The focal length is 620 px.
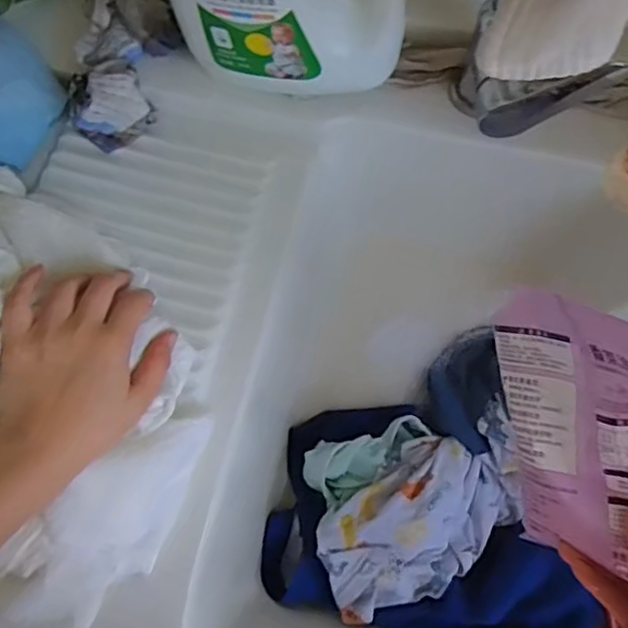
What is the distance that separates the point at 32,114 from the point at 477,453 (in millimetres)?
499

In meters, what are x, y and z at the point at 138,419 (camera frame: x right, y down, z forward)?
(-0.112, 0.067, 0.415)

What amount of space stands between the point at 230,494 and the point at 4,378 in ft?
0.62

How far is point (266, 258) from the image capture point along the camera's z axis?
0.52 metres

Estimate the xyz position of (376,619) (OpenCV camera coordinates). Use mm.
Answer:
(55, 259, 560)

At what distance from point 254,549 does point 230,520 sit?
9.0 cm

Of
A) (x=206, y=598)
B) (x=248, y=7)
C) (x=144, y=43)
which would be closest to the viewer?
(x=248, y=7)

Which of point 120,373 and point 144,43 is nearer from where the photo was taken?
point 120,373

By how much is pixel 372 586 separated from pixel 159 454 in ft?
0.79

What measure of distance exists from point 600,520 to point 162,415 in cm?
28.4

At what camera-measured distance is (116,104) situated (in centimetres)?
49.9

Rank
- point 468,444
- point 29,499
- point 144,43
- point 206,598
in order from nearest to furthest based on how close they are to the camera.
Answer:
1. point 29,499
2. point 206,598
3. point 144,43
4. point 468,444

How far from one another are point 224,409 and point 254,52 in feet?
0.89

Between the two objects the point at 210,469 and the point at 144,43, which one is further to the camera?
the point at 144,43

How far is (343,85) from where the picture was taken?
496mm

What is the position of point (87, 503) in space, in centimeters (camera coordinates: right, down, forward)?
(-13.8, 11.4, 39.8)

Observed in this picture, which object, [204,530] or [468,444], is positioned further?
[468,444]

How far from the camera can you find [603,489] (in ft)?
1.28

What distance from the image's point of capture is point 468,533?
592 mm

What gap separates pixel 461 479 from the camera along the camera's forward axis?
0.58 meters

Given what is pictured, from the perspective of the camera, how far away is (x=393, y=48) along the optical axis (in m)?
0.47

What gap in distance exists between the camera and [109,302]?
42.0 centimetres

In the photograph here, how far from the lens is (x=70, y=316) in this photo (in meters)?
0.40
